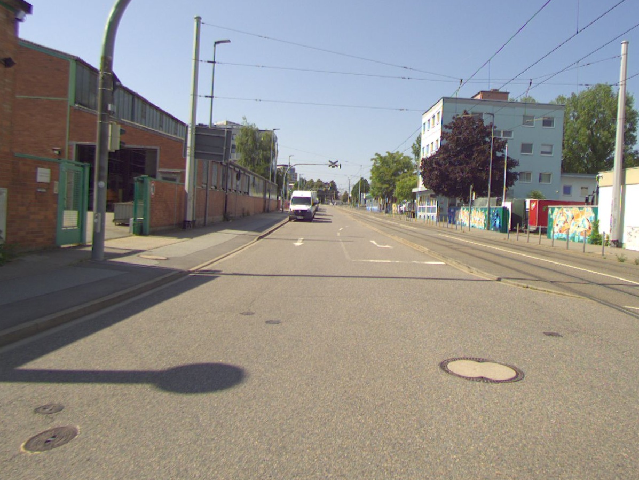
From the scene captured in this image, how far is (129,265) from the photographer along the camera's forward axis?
1128 centimetres

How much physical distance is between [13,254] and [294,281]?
212 inches

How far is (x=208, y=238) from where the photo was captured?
20.2 metres

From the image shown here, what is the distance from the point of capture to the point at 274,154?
76.5 m

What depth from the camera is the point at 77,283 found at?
28.7 feet

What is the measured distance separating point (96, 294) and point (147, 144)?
1975 centimetres

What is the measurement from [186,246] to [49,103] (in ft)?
48.8

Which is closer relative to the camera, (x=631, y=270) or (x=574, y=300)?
(x=574, y=300)

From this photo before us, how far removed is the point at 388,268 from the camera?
13.4 metres

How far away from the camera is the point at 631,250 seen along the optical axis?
69.5 feet

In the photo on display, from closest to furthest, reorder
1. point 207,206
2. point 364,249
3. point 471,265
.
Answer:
point 471,265 < point 364,249 < point 207,206

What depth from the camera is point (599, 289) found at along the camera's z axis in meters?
10.2

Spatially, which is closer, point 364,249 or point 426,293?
point 426,293

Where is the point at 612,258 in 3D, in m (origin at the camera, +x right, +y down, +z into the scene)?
(10.42, 0.65, 18.57)

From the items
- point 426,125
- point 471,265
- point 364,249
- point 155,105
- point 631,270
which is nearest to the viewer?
point 471,265

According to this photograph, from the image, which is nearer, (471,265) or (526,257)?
(471,265)

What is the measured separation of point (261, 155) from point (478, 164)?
33.5 metres

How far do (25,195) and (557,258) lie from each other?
49.8 ft

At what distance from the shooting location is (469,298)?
889 cm

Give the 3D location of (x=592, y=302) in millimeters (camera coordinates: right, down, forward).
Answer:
(4565, 992, 8759)

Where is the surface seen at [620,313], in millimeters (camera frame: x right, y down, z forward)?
(4438, 1037, 7744)

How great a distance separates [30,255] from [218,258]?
183 inches

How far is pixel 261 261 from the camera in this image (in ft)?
47.3
